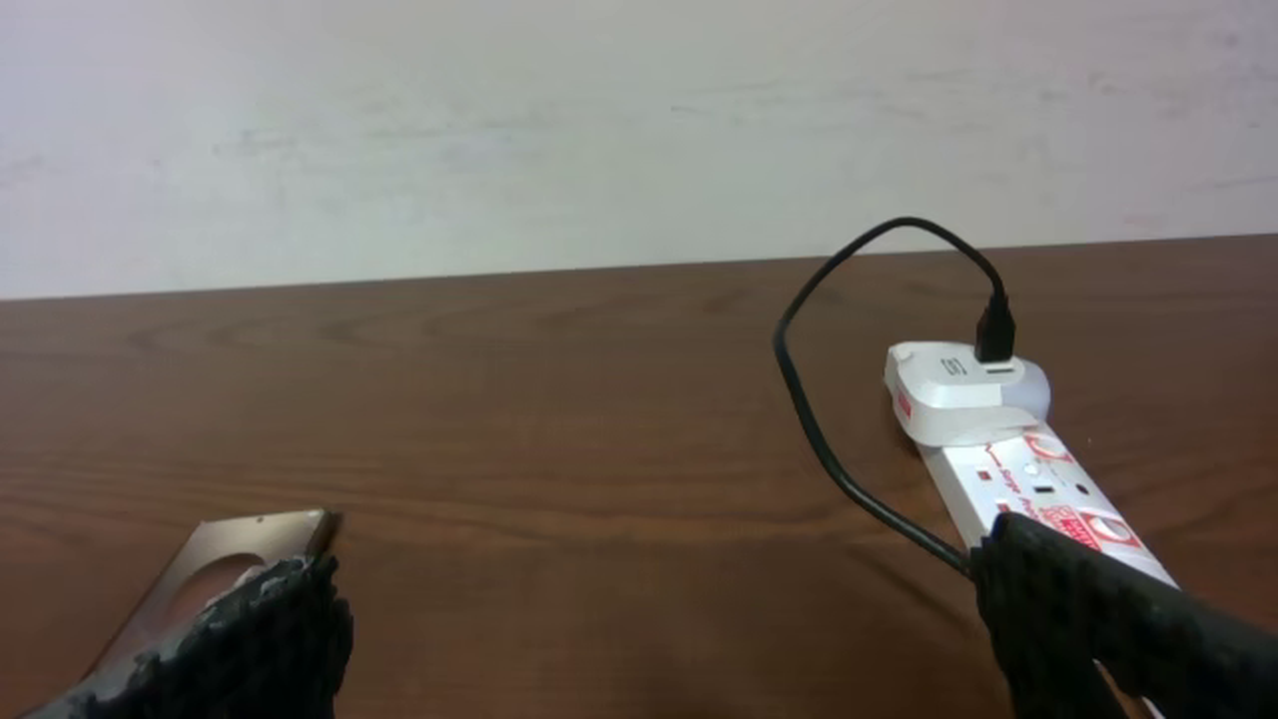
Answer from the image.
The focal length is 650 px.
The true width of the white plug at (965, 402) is 5.1 cm.
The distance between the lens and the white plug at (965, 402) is 31.3 cm.
